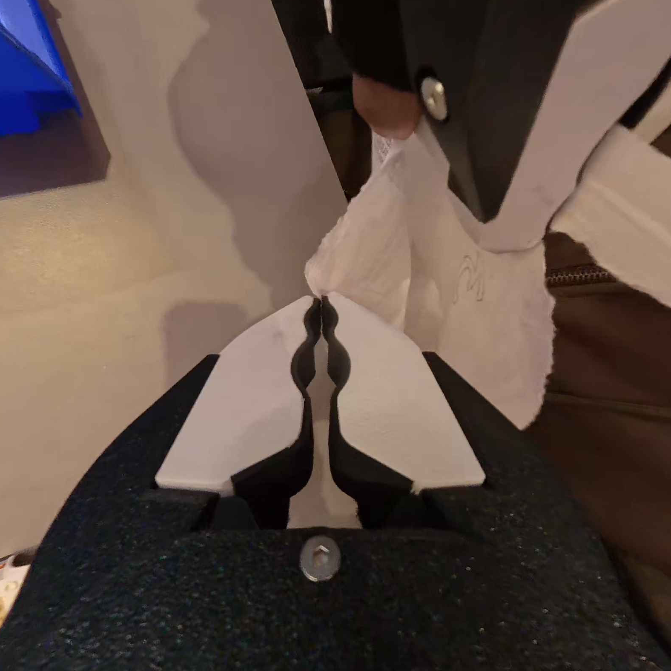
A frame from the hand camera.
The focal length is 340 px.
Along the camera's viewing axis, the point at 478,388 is 12.5 centimetres out.
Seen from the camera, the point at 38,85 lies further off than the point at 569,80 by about 7.0 centimetres.
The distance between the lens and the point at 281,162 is 22.2 centimetres.
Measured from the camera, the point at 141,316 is 19.2 centimetres away.
